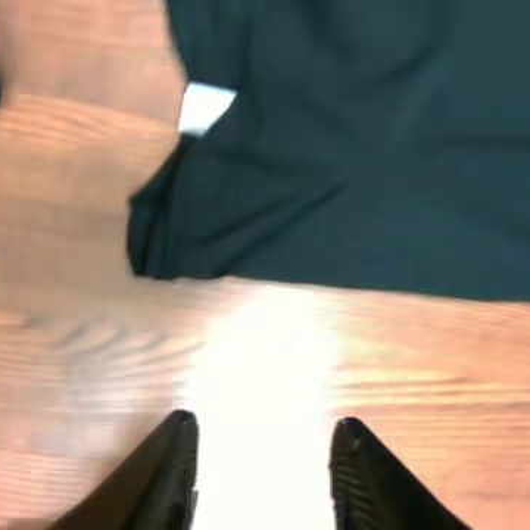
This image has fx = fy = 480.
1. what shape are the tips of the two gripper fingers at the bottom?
The finger tips are narrow and rounded at the top, widening toward the bottom of the frame.
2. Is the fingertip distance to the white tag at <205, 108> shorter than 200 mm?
no
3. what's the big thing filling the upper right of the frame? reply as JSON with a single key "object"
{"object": "dark cloth"}
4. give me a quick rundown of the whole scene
A dark teal piece of fabric, possibly a garment, lies on a wood-grain surface with a small white patch near its left edge. Two black gripper fingers reach in from the bottom, and there's a bright glare on the wood between them and the fabric. The image is a bit blurry.
